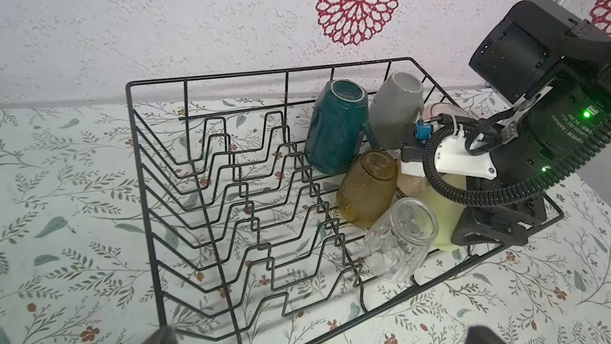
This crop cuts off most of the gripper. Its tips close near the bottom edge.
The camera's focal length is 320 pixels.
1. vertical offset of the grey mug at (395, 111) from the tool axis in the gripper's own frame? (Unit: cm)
Down 6.9 centimeters.
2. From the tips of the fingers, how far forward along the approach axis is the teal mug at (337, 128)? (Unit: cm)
33.3 centimeters.
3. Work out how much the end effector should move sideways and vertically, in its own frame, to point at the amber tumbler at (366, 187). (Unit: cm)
Right 4.3 centimeters / down 11.7 centimeters.
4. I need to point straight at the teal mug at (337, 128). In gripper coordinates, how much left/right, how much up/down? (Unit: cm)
Right 0.8 centimeters / down 6.5 centimeters.
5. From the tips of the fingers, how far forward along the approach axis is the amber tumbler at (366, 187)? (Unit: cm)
27.7 centimeters.
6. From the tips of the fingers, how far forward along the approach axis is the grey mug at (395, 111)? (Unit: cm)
41.1 centimeters.
